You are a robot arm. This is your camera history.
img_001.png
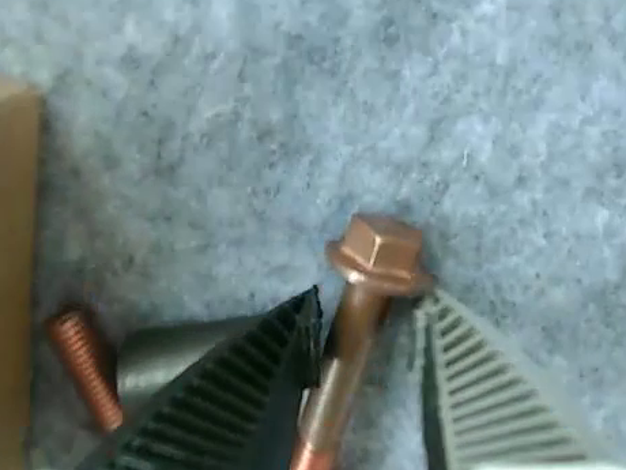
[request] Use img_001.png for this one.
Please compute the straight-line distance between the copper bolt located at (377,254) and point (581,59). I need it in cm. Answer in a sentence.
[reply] The direct distance between the copper bolt located at (377,254) and point (581,59) works out to 4.9 centimeters.
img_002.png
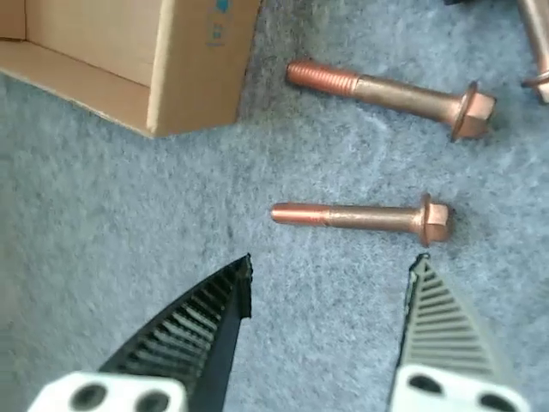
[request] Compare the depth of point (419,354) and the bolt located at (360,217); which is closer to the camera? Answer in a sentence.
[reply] Of point (419,354) and the bolt located at (360,217), the lower depth value goes to point (419,354).
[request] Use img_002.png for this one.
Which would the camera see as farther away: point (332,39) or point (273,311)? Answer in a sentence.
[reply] Between point (332,39) and point (273,311), the greater distance from the camera belongs to point (273,311).
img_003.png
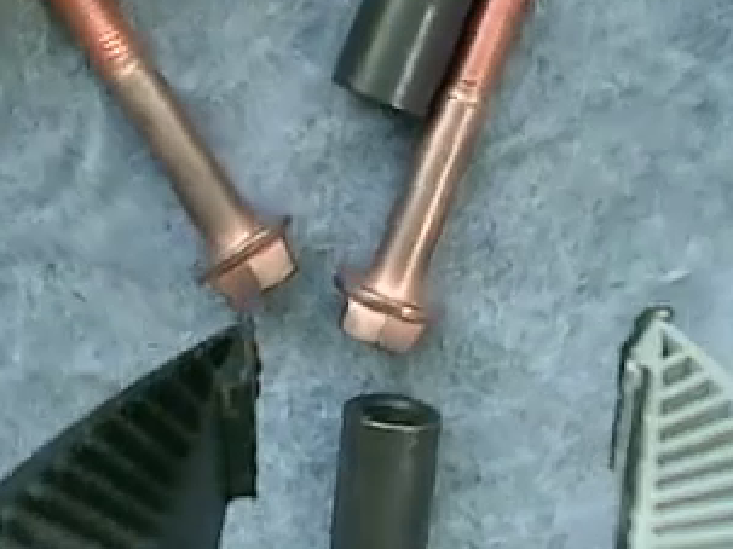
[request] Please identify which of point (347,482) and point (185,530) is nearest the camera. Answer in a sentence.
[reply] In the comparison between point (347,482) and point (185,530), the closer to the camera is point (185,530).
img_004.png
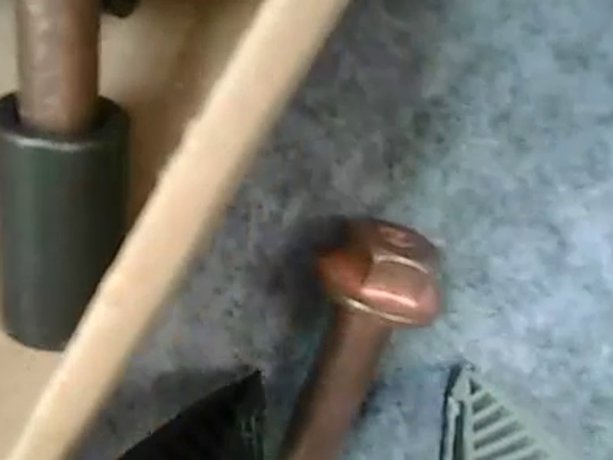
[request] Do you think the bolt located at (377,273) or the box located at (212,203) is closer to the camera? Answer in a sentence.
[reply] Between the bolt located at (377,273) and the box located at (212,203), the one closer to the camera is the box.
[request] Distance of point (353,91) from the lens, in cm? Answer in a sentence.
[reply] From the viewpoint of this photo, point (353,91) is 10.5 centimeters away.
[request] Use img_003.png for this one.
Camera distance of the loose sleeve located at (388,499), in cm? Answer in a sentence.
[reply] Measured from the camera, the loose sleeve located at (388,499) is 19.3 centimeters away.
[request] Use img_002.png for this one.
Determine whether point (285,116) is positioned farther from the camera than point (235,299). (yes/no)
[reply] yes
